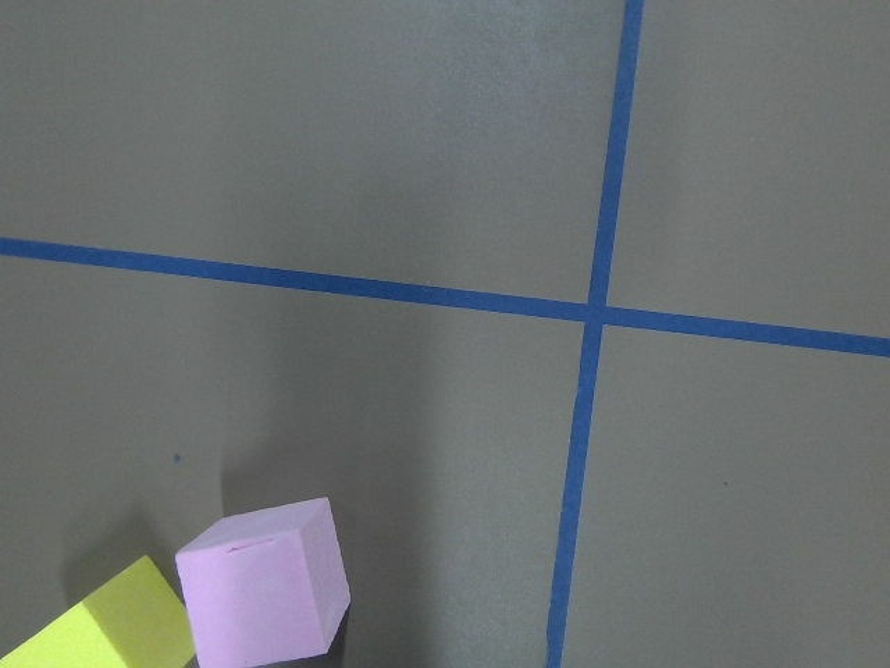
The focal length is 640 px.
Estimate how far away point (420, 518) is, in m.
0.36
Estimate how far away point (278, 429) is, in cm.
36.7
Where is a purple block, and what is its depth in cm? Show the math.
Location: (264, 578)
Edge pixels: (187, 605), (342, 570)
Size in the image = sqrt((342 - 187)^2 + (605 - 570)^2) = 159 px
Physical size ≈ 7.8 cm
Depth = focal length * physical size / size in the image = 640 * 7.8 / 159 = 31.4 cm
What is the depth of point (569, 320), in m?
0.36
